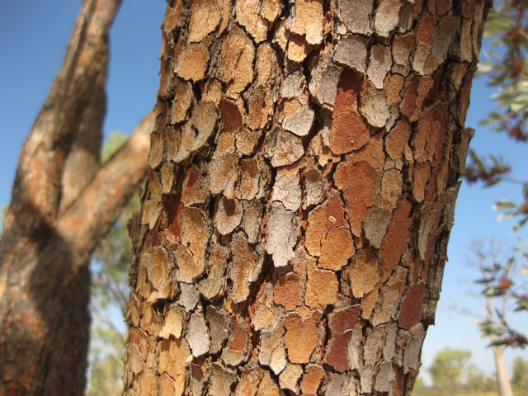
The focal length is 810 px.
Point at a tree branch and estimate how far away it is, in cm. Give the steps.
Position in the image: (106, 193)
Opposite edges: (72, 244), (154, 115)
Size in pixels = sqrt((154 - 72)^2 + (244 - 115)^2) = 153 px
Actual size ≈ 25.4 cm
Distance from the camera = focal length * actual size / size in pixels = 810 * 25.4 / 153 = 134.5 cm
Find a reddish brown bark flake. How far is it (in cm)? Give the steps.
Position in the image: (347, 117)
Opposite edges: (346, 152), (348, 70)
Size in pixels = sqrt((348 - 346)^2 + (152 - 70)^2) = 82 px
Actual size ≈ 6.1 cm
Distance from the camera = focal length * actual size / size in pixels = 810 * 6.1 / 82 = 60.3 cm
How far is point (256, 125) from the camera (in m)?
0.611
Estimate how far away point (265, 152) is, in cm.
60.8
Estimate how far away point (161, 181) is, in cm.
64.7
